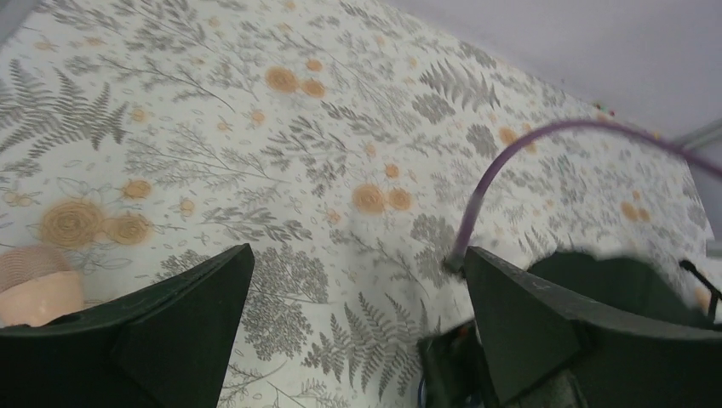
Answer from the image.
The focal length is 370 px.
What's the range from the camera to the surface at (86, 387) (inches)? Answer in a sentence.
I'd say 2.4 inches.
Which one is farther, camera-wise: the surface at (681, 189) or the surface at (300, 216)? Answer in a sentence.
I think the surface at (681, 189).
How do the surface at (616, 342) and the surface at (403, 225) compare, which is closer to the camera? Tell me briefly.
Closer: the surface at (616, 342)
Say how far the surface at (240, 208) is from the surface at (86, 387). Use inches. Answer in a sentence.
It's about 12.2 inches.
Which is more close to camera, the surface at (655, 155) or the surface at (240, 208)? Answer in a sentence.
The surface at (240, 208) sits closer.
